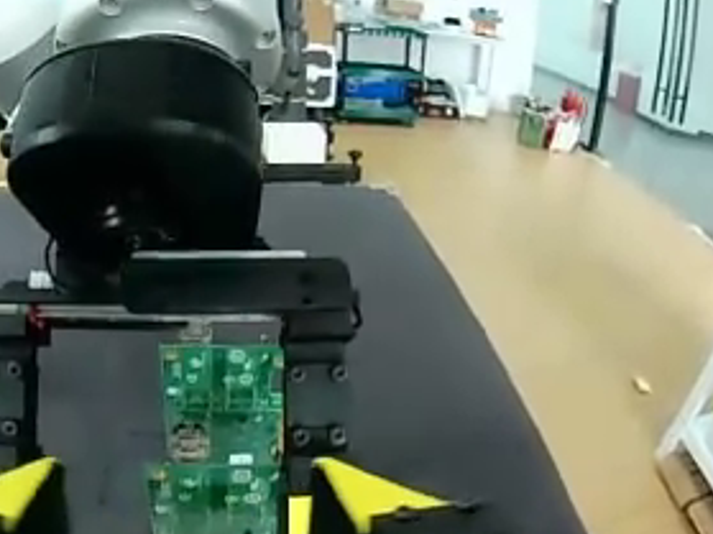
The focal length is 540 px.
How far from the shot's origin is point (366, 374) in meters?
0.473

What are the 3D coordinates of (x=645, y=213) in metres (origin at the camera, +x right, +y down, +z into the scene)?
(1.900, -0.335, 3.125)

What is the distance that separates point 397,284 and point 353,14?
4036 mm

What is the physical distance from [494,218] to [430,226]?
39.0cm

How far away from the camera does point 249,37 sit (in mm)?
193

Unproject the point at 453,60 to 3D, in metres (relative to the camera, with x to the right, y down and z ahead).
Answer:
(0.925, -1.771, 4.450)

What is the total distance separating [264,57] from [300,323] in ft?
0.353

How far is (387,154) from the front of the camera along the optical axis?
11.063 ft

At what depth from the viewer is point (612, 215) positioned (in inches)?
116.84

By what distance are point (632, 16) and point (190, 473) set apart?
4.585m

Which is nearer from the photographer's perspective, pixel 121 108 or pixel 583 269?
pixel 121 108

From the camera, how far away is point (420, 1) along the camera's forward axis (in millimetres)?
4162

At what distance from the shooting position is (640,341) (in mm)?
1923

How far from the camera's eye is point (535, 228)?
8.733 feet

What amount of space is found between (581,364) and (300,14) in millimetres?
1902

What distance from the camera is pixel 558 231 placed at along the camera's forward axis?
2.669m

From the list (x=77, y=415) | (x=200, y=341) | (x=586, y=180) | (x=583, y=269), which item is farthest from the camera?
(x=586, y=180)

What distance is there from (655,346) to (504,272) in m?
0.728

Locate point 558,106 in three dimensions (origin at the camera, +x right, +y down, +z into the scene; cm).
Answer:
(175.0, -130.0, 416.9)

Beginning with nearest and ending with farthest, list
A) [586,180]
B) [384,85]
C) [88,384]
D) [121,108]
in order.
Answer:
[121,108], [88,384], [586,180], [384,85]

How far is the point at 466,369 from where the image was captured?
1.622 feet

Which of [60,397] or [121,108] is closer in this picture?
[121,108]

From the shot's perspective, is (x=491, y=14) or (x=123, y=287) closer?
(x=123, y=287)
